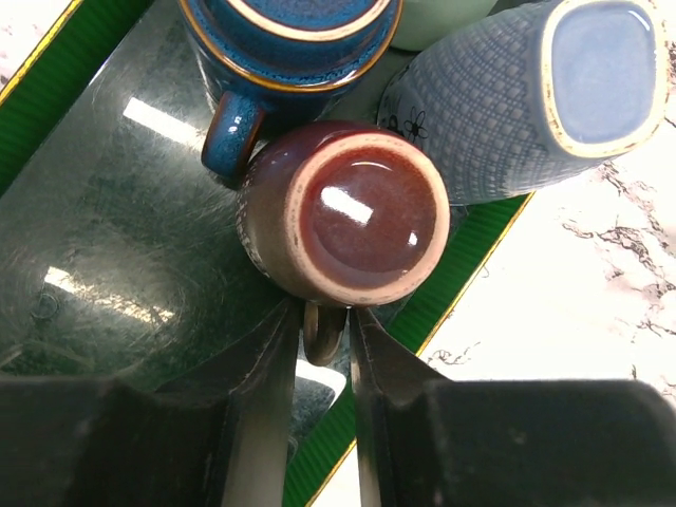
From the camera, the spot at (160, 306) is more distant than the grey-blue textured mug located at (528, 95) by 6.7 cm.
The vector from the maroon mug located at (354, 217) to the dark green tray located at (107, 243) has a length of 11.7 cm.
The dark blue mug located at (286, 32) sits 9.7 cm from the camera.
